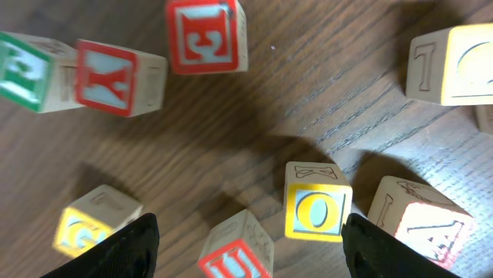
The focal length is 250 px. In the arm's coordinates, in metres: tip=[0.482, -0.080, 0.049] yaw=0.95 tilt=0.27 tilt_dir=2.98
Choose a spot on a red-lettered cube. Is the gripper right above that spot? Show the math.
Red-lettered cube: at (122, 73)
Spot straight below the gripper: (258, 176)
Error right in the image ≈ -0.060 m
Error up in the image ≈ 0.058 m
Image right, in the arm's axes = (cos(yaw), sin(yaw)) = (cos(0.95), sin(0.95)) = (0.582, 0.813)
Image up, in the arm's axes = (-sin(yaw), cos(yaw)) = (-0.813, 0.582)
Move = error right · image right + error up · image up = -0.060 · (0.582, 0.813) + 0.058 · (-0.813, 0.582) = (-0.082, -0.015) m
Goal = tip + move = (0.482, -0.080) + (-0.082, -0.015) = (0.400, -0.095) m
Distance to move = √((-0.082)² + (-0.015)²) = 0.083 m
Lined up (within 0.02 m)? 0.083 ≥ 0.02, so no
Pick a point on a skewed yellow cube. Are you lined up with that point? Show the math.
Skewed yellow cube: at (317, 188)
Spot straight below the gripper: (258, 176)
Error right in the image ≈ 0.029 m
Error up in the image ≈ 0.007 m, after correcting for the viewing angle (in raw pixels, the point is below the landing spot)
Image right, in the arm's axes = (cos(yaw), sin(yaw)) = (cos(0.95), sin(0.95)) = (0.582, 0.813)
Image up, in the arm's axes = (-sin(yaw), cos(yaw)) = (-0.813, 0.582)
Move = error right · image right + error up · image up = 0.029 · (0.582, 0.813) + 0.007 · (-0.813, 0.582) = (0.011, 0.028) m
Goal = tip + move = (0.482, -0.080) + (0.011, 0.028) = (0.493, -0.052) m
Distance to move = √(0.011² + 0.028²) = 0.030 m
Lined up (within 0.02 m)? 0.030 ≥ 0.02, so no
